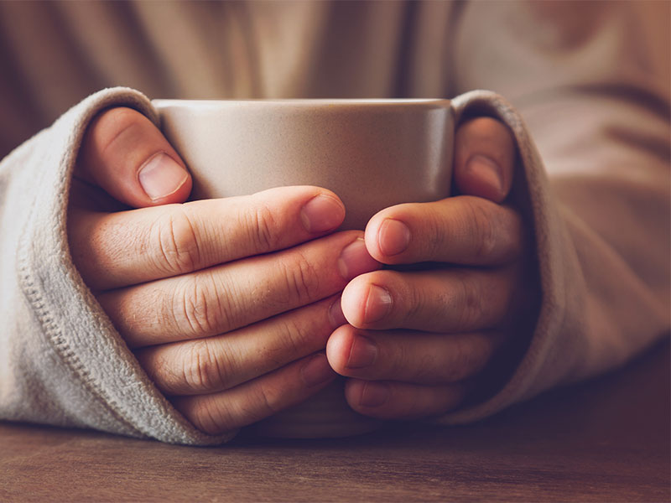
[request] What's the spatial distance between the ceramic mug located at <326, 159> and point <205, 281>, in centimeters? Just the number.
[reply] 5.6
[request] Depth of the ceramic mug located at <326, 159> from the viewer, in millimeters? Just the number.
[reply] 259
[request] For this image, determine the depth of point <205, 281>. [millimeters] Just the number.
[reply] 273
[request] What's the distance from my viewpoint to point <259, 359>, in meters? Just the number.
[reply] 0.274
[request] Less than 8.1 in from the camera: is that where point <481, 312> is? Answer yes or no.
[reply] no
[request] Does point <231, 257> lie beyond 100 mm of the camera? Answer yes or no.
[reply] yes
